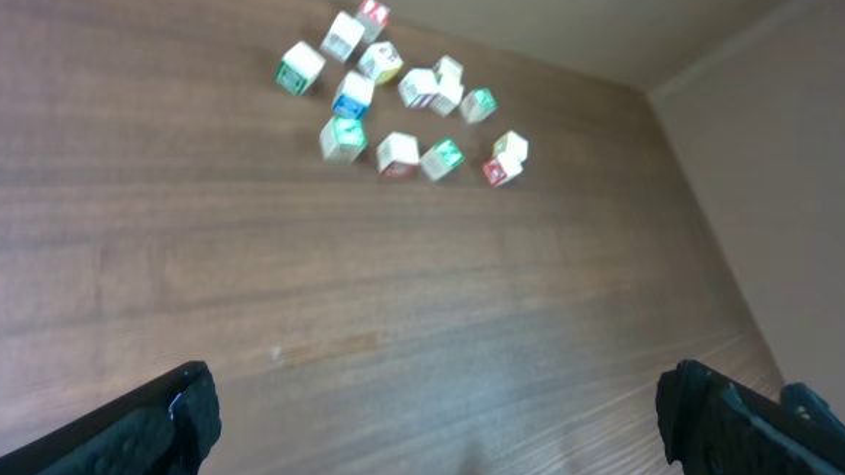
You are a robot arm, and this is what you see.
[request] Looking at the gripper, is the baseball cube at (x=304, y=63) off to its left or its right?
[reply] left
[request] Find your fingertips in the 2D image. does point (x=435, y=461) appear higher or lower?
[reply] lower
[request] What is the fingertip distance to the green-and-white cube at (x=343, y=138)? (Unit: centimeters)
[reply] 36.1 cm
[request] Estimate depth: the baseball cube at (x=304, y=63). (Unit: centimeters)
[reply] 43.5 cm
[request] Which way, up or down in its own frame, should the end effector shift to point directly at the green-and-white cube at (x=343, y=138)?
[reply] down
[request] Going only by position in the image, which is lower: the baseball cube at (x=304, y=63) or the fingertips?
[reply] the fingertips
